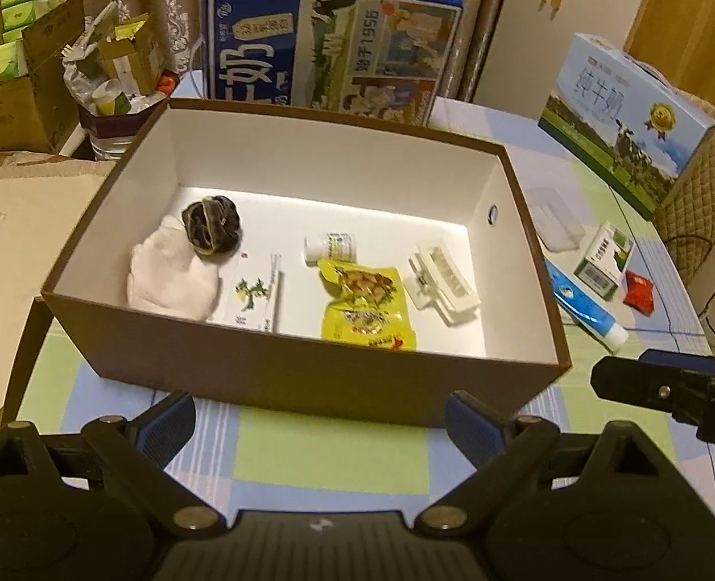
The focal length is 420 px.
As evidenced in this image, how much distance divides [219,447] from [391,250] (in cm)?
25.6

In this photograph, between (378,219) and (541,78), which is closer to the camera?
(378,219)

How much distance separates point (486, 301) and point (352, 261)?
0.445 feet

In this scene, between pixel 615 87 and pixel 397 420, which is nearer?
pixel 397 420

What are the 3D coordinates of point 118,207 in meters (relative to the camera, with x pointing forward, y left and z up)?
(0.302, 0.193, 0.069)

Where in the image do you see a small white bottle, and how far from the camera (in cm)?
(331, 247), 39.4 cm

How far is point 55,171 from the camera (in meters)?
0.813

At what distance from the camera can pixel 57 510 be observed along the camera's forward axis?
1.93 inches

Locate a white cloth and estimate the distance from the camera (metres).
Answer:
(172,279), 0.328 metres

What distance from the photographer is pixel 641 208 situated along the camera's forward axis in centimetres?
58.5

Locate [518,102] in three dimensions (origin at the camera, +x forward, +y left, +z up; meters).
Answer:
(1.116, -0.490, 0.558)

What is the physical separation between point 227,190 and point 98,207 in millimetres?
192

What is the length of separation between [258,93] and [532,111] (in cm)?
89.7

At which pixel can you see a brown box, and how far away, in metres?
(308, 381), 0.266 metres

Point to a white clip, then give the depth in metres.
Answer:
(441, 281), 0.388 metres

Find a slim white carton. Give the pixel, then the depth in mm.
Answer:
[257,296], 343 mm

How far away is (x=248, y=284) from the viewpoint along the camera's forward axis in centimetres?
34.7

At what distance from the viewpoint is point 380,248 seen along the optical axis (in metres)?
0.435

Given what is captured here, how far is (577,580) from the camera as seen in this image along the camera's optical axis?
0.139 feet

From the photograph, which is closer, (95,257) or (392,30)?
(95,257)

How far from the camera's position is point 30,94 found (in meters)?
0.732

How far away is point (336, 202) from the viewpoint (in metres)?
0.460

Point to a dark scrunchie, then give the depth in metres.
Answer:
(210, 228), 0.355 metres
